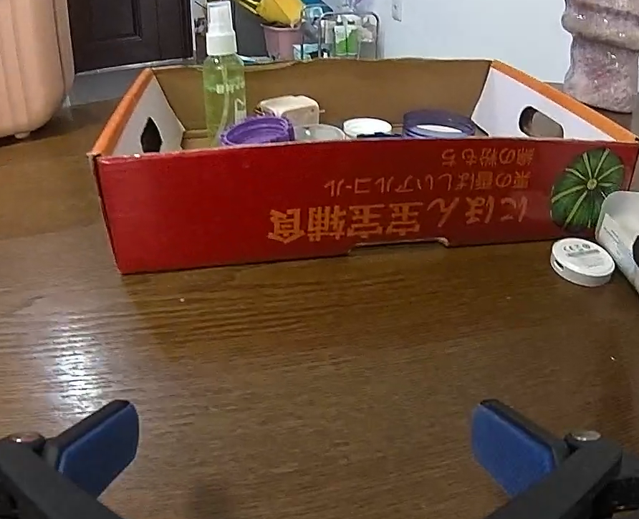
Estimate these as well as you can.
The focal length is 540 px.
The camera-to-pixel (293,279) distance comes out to 286mm.
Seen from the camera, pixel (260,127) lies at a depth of 389mm.
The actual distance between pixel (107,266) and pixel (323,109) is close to 265mm.
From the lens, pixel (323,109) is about 480mm away.
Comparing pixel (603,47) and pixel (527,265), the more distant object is pixel (603,47).
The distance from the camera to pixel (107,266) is 296mm.
